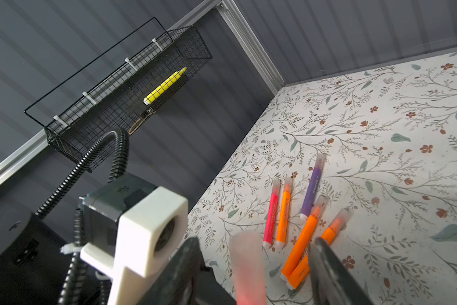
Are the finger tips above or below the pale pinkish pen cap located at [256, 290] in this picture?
above
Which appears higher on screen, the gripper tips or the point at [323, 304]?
the gripper tips
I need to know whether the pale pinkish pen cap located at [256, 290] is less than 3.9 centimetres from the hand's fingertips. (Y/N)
Y
